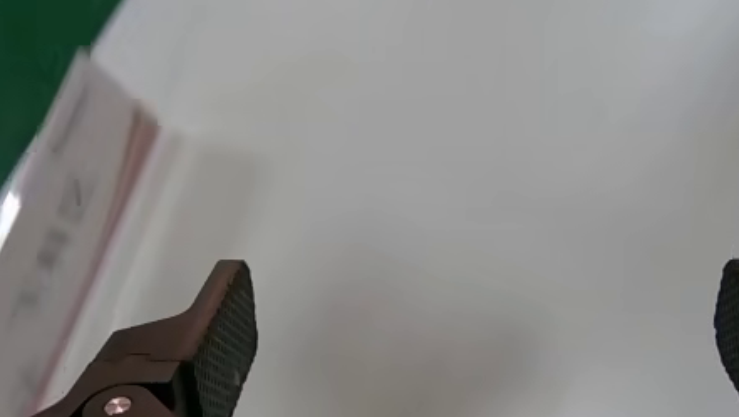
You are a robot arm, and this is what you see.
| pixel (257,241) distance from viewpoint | 15.6 inches |
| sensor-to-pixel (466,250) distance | 15.7 inches |
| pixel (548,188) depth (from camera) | 16.1 inches |
